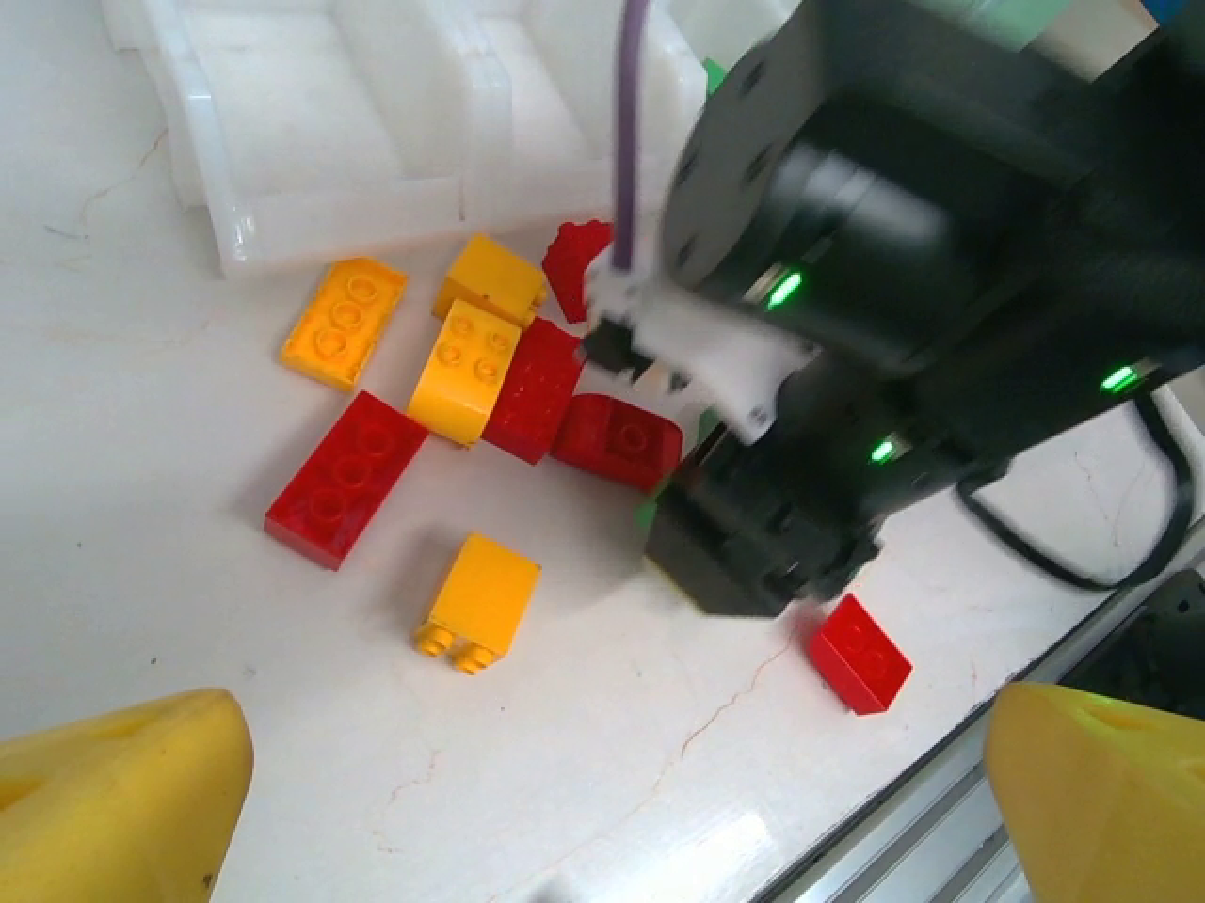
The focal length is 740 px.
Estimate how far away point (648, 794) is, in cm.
30.2
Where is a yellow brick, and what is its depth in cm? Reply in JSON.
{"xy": [458, 390], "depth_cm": 29.5}
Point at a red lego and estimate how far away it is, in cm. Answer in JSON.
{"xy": [324, 508], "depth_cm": 26.9}
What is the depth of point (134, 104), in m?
0.33
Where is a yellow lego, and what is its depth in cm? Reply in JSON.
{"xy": [479, 606], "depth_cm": 27.0}
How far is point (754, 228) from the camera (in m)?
0.14
